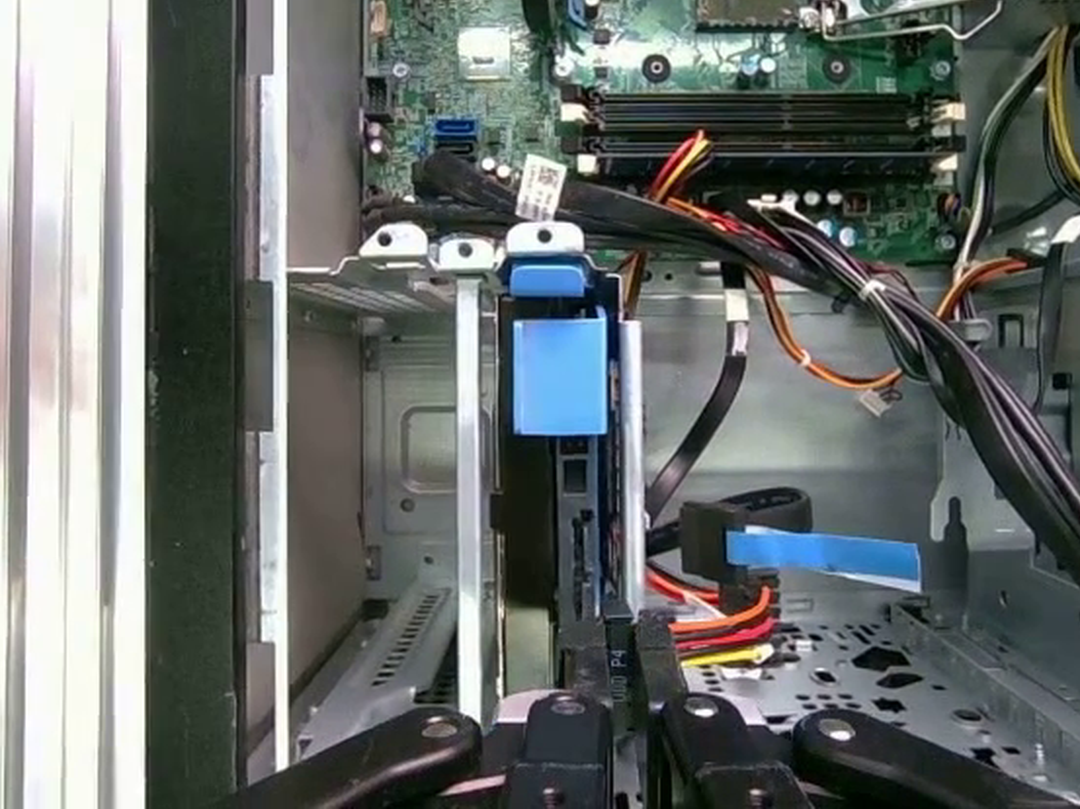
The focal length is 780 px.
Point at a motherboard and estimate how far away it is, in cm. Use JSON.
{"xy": [584, 18], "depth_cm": 31.9}
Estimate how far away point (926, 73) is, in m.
0.320
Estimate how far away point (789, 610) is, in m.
0.328
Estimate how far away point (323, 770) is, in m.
0.094
